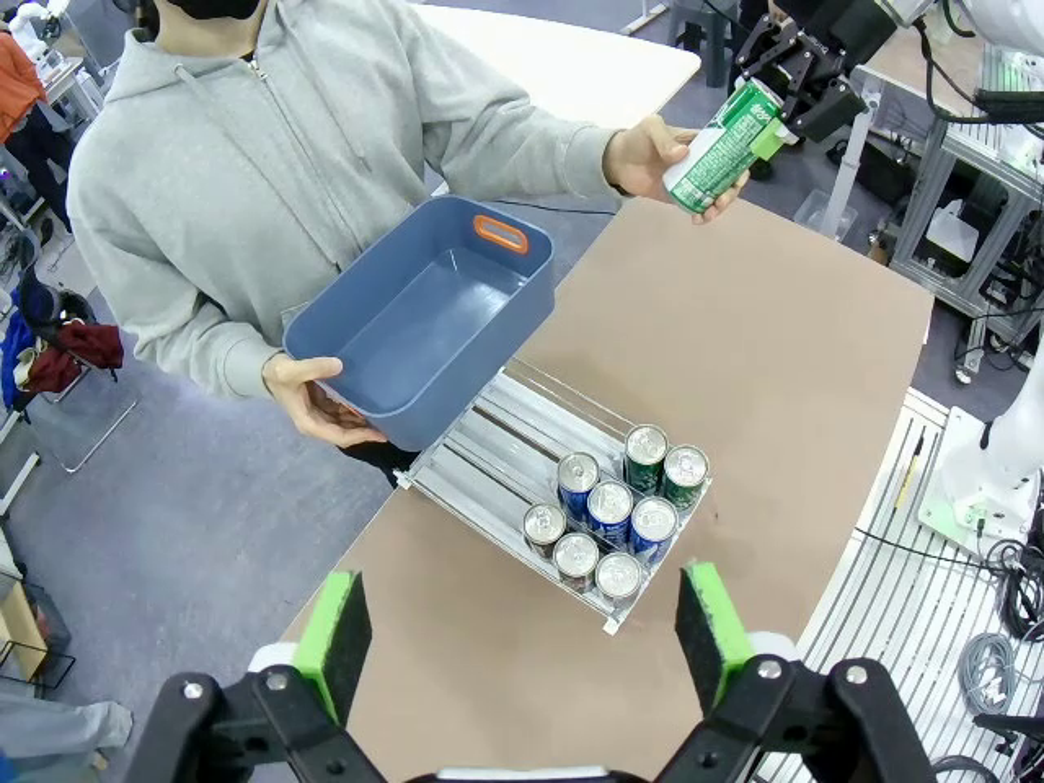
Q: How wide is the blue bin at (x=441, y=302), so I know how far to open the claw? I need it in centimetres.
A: 28.9
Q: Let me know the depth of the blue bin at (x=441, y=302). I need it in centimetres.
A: 73.0
